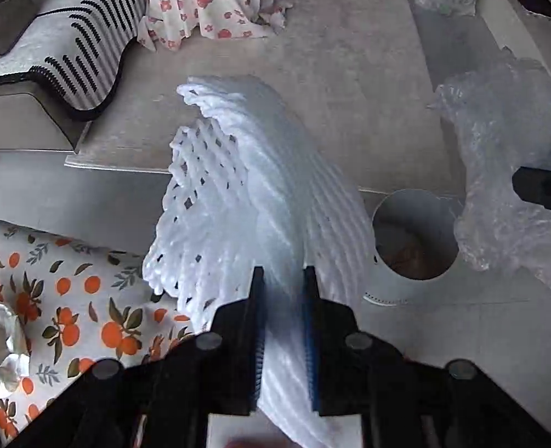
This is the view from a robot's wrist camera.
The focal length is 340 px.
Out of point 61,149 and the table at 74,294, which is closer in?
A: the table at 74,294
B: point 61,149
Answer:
A
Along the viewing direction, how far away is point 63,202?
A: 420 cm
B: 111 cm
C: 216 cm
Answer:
B
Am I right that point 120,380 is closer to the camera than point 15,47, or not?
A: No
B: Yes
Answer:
B
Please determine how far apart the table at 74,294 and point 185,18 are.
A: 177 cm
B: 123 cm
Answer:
B
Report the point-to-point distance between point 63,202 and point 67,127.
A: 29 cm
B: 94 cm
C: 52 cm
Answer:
A
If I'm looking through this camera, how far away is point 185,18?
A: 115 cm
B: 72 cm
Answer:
A
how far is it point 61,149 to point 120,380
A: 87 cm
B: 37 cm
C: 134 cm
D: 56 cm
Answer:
C
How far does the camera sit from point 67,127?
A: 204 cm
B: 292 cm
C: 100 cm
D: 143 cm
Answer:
C
